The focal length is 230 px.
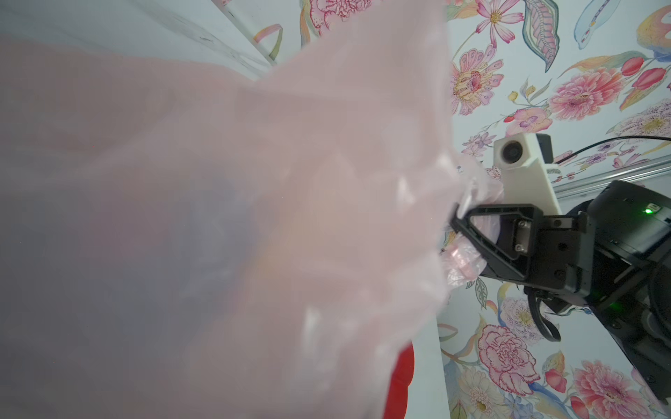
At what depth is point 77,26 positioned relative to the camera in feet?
0.758

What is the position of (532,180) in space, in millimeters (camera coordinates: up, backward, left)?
(22, -226, -192)

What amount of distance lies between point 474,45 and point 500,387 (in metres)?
0.806

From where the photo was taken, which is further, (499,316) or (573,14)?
(499,316)

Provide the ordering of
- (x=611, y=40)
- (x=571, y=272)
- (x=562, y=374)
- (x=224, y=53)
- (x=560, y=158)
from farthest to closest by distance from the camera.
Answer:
1. (x=560, y=158)
2. (x=562, y=374)
3. (x=611, y=40)
4. (x=224, y=53)
5. (x=571, y=272)

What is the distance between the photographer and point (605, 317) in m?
0.220

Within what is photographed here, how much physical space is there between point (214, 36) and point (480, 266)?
1.508 ft

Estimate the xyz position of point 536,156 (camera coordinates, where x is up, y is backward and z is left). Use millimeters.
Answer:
(42, -220, -191)

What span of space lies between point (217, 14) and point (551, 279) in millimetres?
538

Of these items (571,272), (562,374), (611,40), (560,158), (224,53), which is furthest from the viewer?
(560,158)

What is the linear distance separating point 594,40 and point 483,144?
10.24 inches

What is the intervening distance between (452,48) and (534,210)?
1.321 feet

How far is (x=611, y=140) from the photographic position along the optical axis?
0.598 meters

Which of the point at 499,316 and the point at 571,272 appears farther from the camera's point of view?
the point at 499,316

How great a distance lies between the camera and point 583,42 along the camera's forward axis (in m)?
0.444

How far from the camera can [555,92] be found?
522mm

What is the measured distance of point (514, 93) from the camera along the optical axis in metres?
0.532

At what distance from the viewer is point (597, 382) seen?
1.797 ft

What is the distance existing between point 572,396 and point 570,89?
26.37 inches

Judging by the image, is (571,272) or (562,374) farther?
(562,374)

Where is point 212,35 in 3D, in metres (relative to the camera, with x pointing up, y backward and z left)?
(0.247, -0.365, 0.186)

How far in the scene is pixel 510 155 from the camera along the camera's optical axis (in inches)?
9.18

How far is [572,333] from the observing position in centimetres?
60.5
